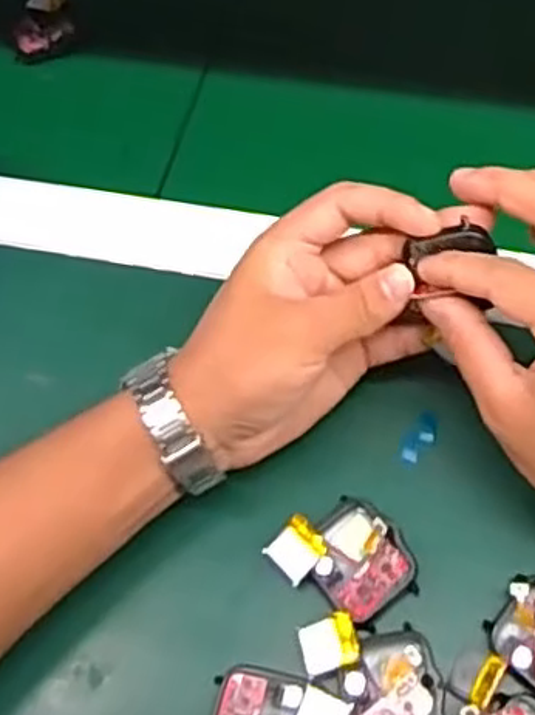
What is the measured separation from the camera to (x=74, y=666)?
39.7 cm

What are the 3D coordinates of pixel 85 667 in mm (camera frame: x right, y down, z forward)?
(-70, 120, 396)

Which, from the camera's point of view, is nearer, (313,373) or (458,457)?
(313,373)

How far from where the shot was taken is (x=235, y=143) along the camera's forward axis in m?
0.566

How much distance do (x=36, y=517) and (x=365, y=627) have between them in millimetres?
135

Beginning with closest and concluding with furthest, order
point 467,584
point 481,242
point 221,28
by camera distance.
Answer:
1. point 481,242
2. point 467,584
3. point 221,28

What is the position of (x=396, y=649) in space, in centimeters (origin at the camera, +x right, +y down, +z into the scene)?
(5.2, 11.2, 37.8)

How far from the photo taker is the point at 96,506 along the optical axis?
373 mm

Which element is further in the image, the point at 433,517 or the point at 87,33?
the point at 87,33

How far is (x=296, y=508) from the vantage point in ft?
1.336

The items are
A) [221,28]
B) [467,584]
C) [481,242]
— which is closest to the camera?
[481,242]

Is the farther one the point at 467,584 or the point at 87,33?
the point at 87,33

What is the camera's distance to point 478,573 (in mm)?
394

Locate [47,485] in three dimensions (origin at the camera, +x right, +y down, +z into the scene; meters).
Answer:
(-0.082, 0.046, 0.369)

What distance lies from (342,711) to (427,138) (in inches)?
14.59

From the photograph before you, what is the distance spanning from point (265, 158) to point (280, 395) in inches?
10.04

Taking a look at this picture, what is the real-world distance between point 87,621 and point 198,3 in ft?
3.689

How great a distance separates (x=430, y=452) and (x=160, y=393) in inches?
5.01

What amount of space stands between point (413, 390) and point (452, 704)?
0.129 metres

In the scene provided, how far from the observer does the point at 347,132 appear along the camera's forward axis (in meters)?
0.591

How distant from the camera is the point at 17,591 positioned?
37.0 cm

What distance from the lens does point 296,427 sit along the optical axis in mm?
405

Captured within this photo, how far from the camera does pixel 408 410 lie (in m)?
0.425
